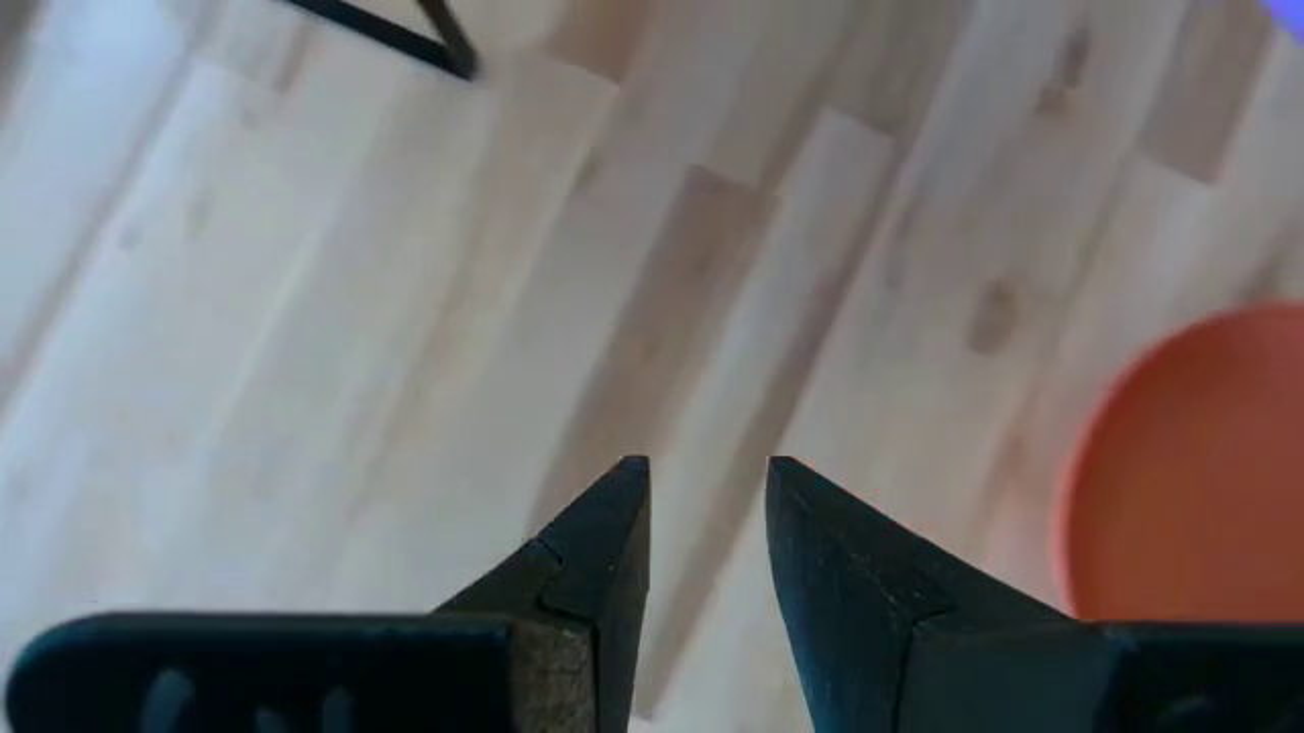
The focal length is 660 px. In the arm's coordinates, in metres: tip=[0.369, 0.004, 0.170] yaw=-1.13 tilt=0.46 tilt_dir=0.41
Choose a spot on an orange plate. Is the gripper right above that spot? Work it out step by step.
Orange plate: at (1178, 532)
Spot straight below the gripper: (676, 462)
Offset right in the image: about 0.220 m
Offset up in the image: about -0.033 m
Image right, in the arm's axes = (cos(yaw), sin(yaw)) = (cos(-1.13), sin(-1.13)) = (0.427, -0.904)
Image up, in the arm's axes = (-sin(yaw), cos(yaw)) = (0.904, 0.427)
Move = offset right * image right + offset up * image up = 0.220 * (0.427, -0.904) + (-0.033) * (0.904, 0.427) = (0.064, -0.213) m
Target = tip + move = (0.369, 0.004) + (0.064, -0.213) = (0.433, -0.209) m
Distance to move = sqrt(0.064^2 + (-0.213)^2) = 0.222 m
Lined up (within 0.02 m)? 0.222 >= 0.02, so no
